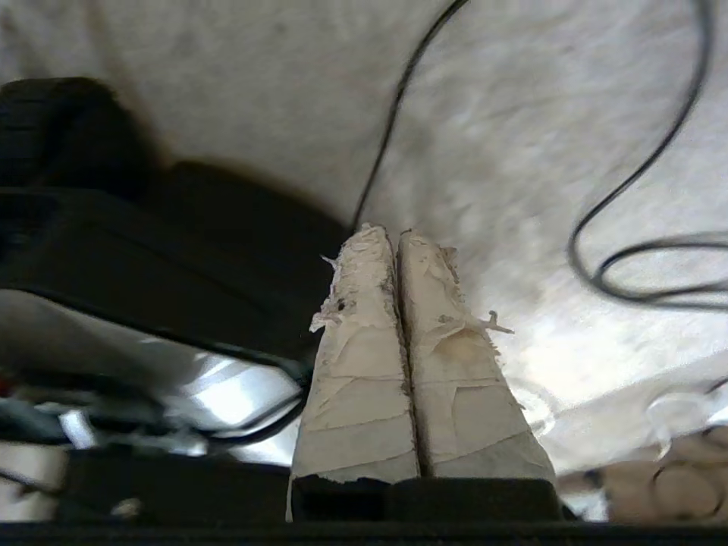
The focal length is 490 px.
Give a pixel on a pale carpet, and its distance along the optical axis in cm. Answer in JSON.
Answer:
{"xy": [547, 152], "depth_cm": 41.7}

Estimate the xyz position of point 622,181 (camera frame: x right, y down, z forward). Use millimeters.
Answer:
(227, -80, 431)

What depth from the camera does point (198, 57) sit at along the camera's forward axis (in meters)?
0.392

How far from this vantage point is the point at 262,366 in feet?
1.003

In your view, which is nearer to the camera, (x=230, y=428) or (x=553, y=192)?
(x=230, y=428)

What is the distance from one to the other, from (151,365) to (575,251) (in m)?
0.415

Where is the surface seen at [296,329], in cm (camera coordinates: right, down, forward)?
(-4.6, 3.8, 32.7)

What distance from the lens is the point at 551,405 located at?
76.2 centimetres

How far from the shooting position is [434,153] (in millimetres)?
432

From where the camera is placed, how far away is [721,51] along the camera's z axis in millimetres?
341

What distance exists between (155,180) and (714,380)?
0.742 meters

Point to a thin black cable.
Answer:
[630, 181]

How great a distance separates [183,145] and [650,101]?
0.401 m

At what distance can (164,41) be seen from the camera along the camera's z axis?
38.4 centimetres

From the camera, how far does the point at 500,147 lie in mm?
420

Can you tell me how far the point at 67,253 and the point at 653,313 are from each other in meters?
0.595

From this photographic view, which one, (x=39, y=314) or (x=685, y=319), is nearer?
(x=39, y=314)

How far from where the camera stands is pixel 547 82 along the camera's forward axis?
14.63 inches

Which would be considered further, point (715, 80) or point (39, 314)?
point (715, 80)
